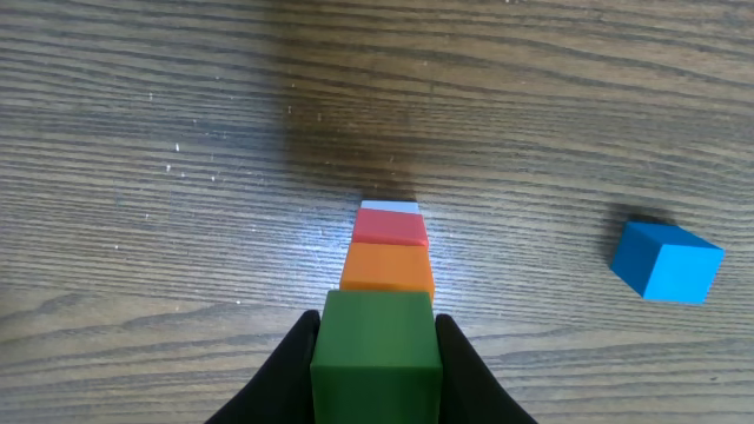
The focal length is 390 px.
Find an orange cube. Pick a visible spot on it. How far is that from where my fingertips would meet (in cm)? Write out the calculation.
Where the fingertips would meet: pixel (376, 334), depth ≈ 9.9 cm
Orange cube: pixel (389, 270), depth ≈ 11.2 cm
Forward = object depth - fingertip depth = 11.2 - 9.9 = 1.3 cm
Right of the fingertips ≈ 0.4 cm
Down from the fingertips ≈ -1.5 cm
Total distance = sqrt(forward^2 + right^2 + down^2) = sqrt(1.3^2 + 0.4^2 + (-1.5)^2) = 2.0 cm
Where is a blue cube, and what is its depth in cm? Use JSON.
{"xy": [666, 262], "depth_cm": 15.7}
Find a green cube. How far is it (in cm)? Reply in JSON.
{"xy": [377, 346], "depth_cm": 8.0}
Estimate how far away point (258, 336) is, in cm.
20.3
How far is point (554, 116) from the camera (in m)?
0.165
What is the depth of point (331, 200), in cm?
17.8
